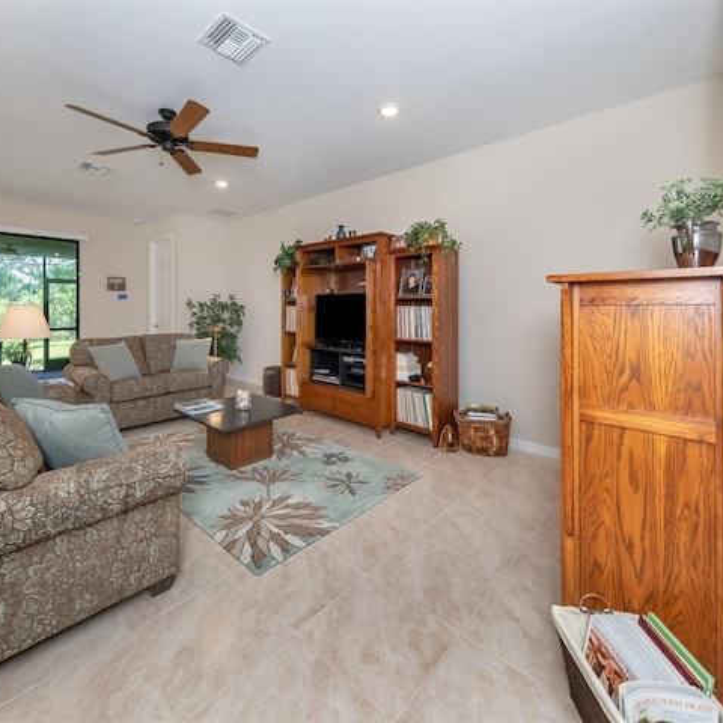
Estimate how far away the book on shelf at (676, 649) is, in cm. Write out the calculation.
Edges: (640, 615), (713, 694)
Actual span ≈ 29.2 cm
Span in the image = √((713 - 640)² + (694 - 615)²) = 108 px
Focal length ≈ 400 px
Depth = focal length · actual span / span in the image = 400 · 29.2 / 108 = 108.1 cm
